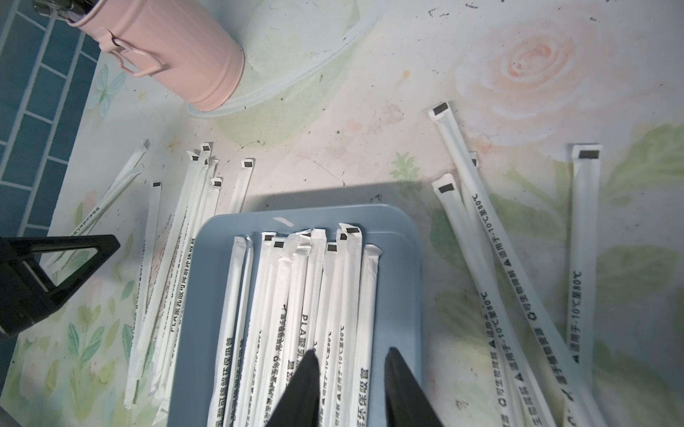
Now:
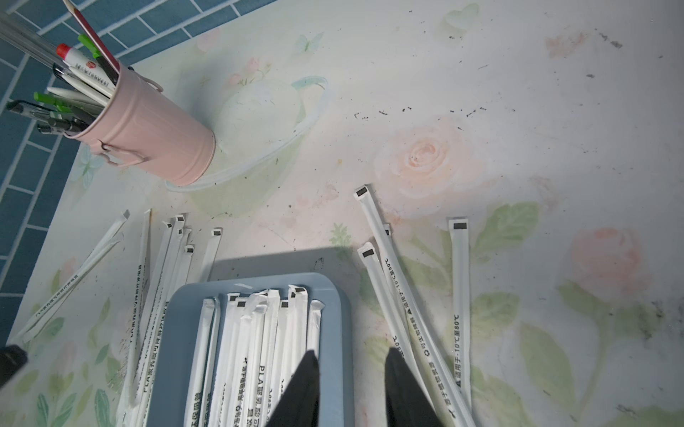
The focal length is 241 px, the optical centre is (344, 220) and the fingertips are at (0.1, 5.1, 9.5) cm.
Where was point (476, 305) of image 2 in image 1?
[605, 261]
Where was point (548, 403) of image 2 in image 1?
out of view
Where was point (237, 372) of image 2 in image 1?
[275, 319]
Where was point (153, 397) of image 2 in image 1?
[181, 338]
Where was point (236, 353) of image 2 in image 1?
[273, 299]
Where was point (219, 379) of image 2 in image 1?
[254, 325]
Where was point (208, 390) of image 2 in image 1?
[241, 336]
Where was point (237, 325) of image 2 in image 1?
[274, 267]
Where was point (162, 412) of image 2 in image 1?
[191, 354]
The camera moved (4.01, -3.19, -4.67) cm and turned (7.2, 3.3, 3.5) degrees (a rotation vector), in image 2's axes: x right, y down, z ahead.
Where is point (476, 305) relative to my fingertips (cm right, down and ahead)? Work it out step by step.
Match in image 1: (605, 261)
Lens distortion: small
With the camera's turn undone = (605, 261) rotated by (-7.2, -3.3, -3.5) degrees = (585, 274)
Disparity in x = 585 − 476 = 109 px
Pixels from centre = 585 − 344 = 241 px
Depth = (focal length × move right − pixels from centre × move ahead) ÷ disparity = (241 × 4.01 − 241 × (-4.67)) ÷ 109 = (966.41 − (-1125.47)) ÷ 109 = 2091.88 ÷ 109 = 19.2 cm
Right of the camera ≈ 10.5 cm
Down from the camera ≈ 6.3 cm
Offset = (right, down, depth) − fingertips = (10.5, 6.3, 19.2) − (0.1, 5.1, 9.5) = (10.4, 1.2, 9.7) cm
Is that point where the fingertips would close? no
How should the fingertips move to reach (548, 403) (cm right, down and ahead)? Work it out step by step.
Match in image 1: out of view, so can't triangulate
Depth by eye ≈ 16.2 cm
Right of the camera ≈ 13.7 cm
Down from the camera ≈ 11.5 cm
Offset = (right, down, depth) − fingertips = (13.7, 11.5, 16.2) − (0.1, 5.1, 9.5) = (13.6, 6.4, 6.7) cm
Is that point where the fingertips would close? no
